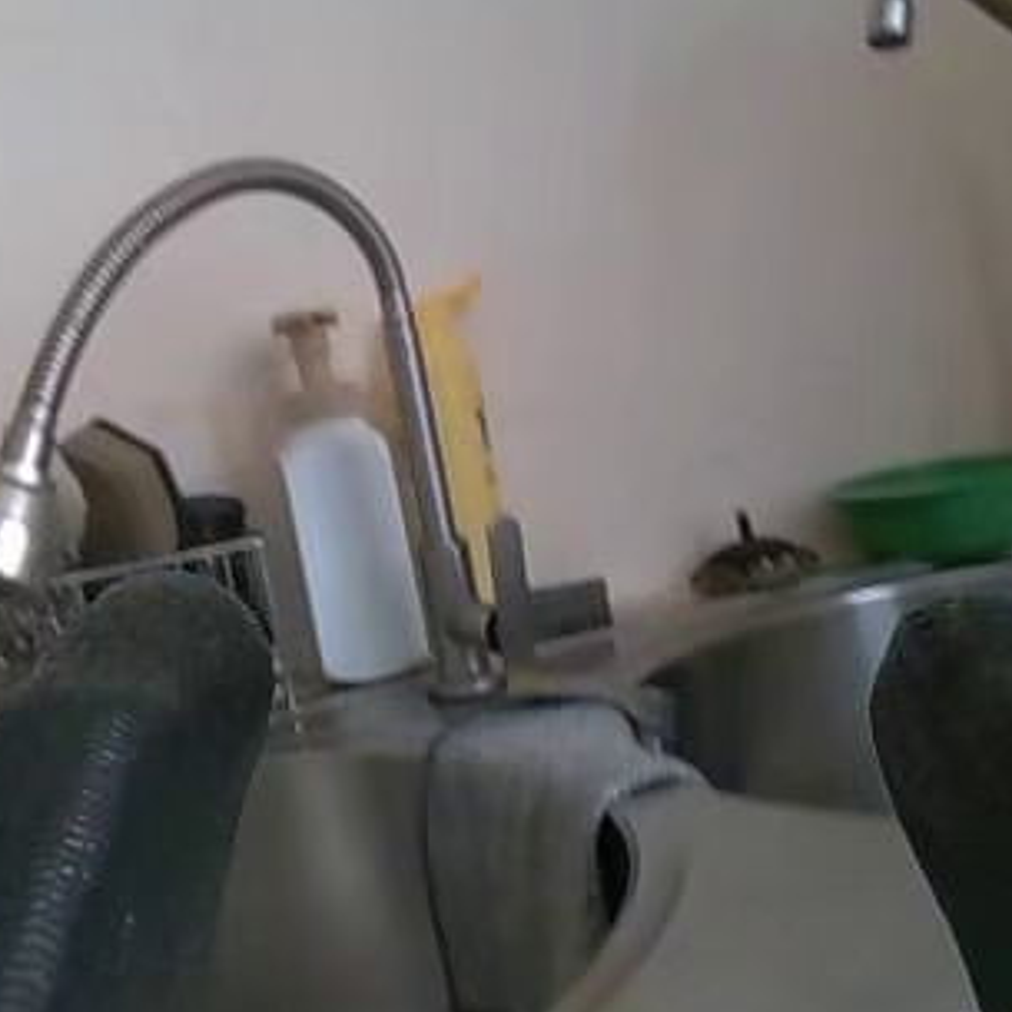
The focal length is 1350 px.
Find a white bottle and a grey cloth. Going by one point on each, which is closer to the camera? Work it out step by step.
White bottle: pixel (336, 462), depth ≈ 67.6 cm
Grey cloth: pixel (529, 781), depth ≈ 51.3 cm
Comparison: 51.3 < 67.6
Closer: grey cloth
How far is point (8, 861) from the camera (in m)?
0.06
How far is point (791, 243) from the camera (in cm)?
83.0
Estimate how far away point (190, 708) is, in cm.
8.4
